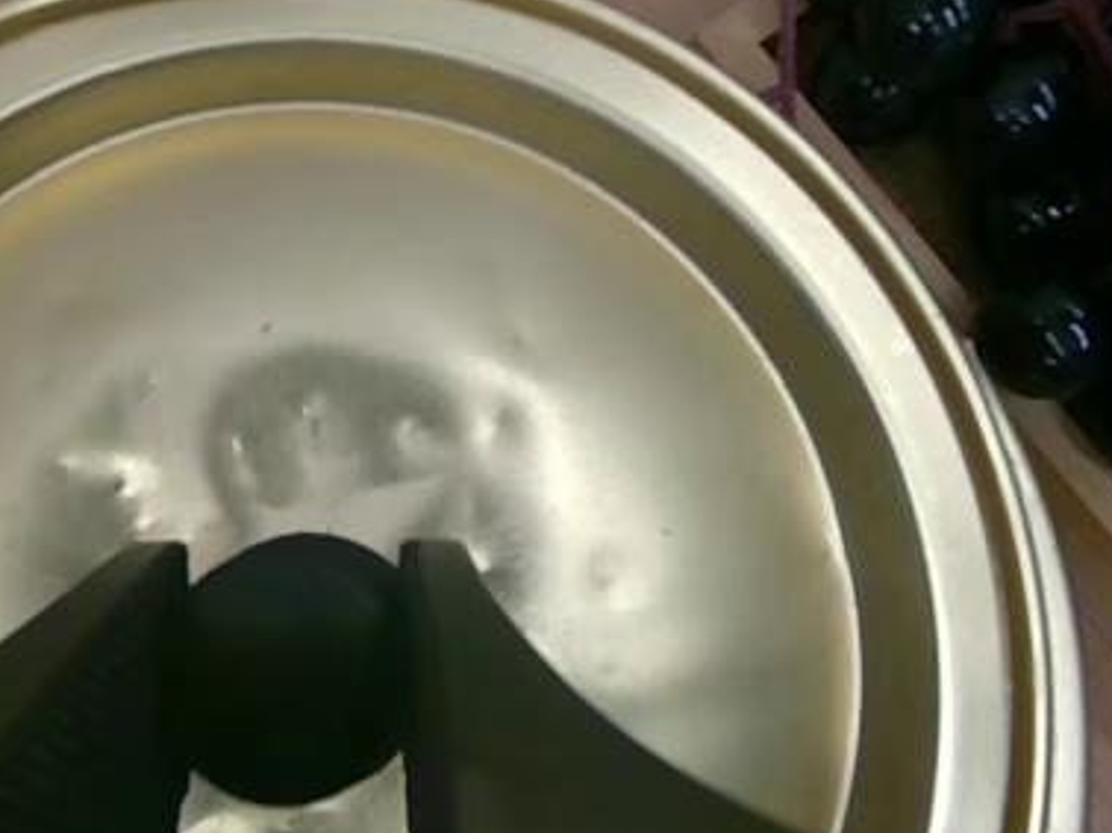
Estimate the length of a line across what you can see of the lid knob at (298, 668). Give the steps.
Physical span ≈ 2.7 cm
Opposite edges: (298, 534), (298, 805)
Apparent span = 805 - 534 = 271 px
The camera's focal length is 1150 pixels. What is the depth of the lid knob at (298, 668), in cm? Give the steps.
Depth = focal length × physical span / apparent span = 1150 × 2.7 / 271 = 11.5 cm
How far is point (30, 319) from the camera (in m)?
0.143
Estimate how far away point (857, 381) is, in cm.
14.0
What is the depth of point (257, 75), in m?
0.145
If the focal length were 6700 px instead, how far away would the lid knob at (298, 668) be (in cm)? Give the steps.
Depth = focal length × physical span / apparent span = 6700 × 2.7 / 271 = 66.8 cm
